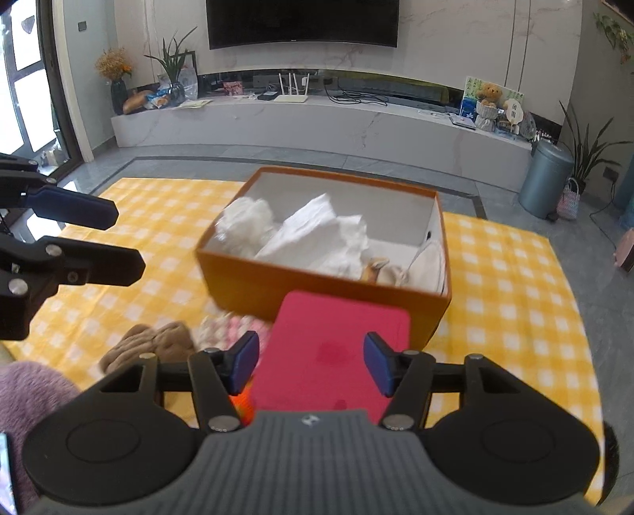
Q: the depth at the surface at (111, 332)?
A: 0.38 m
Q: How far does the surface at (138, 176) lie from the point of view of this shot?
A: 1.59 m
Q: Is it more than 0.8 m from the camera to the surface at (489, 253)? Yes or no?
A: No
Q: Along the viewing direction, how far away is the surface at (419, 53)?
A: 1.28 m
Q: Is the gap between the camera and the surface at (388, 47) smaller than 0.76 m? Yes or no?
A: No
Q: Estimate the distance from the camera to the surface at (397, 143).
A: 1.52 m
